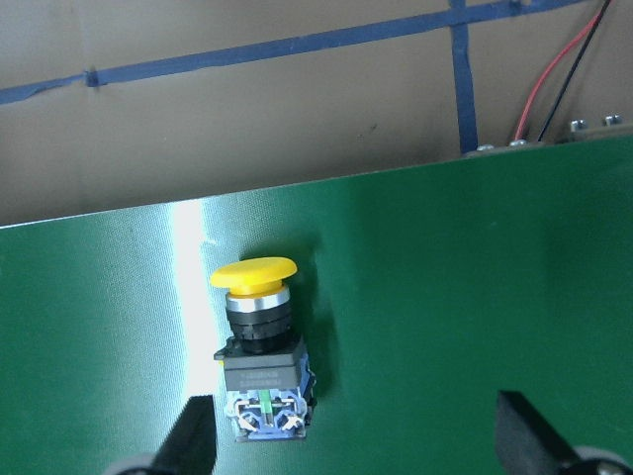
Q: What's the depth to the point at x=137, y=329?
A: 24 centimeters.
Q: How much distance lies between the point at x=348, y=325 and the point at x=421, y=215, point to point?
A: 6 centimeters.
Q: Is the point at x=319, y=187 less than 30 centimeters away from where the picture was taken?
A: Yes.
